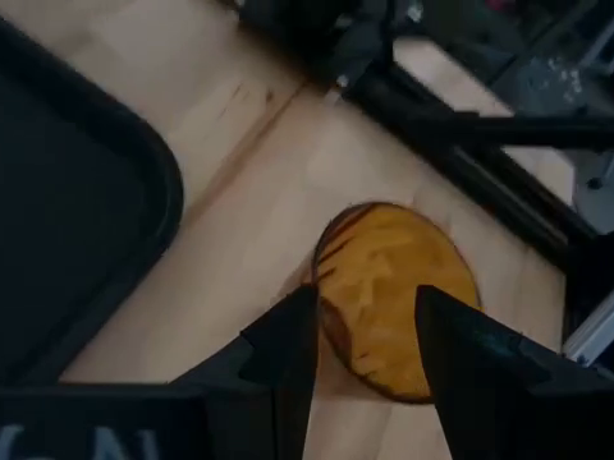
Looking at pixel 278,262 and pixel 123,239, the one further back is pixel 278,262.
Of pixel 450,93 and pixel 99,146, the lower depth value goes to pixel 99,146.
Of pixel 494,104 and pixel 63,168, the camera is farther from pixel 494,104.
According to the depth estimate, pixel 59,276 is 0.222 meters from the camera.
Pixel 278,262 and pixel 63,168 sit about 0.138 meters from each other.
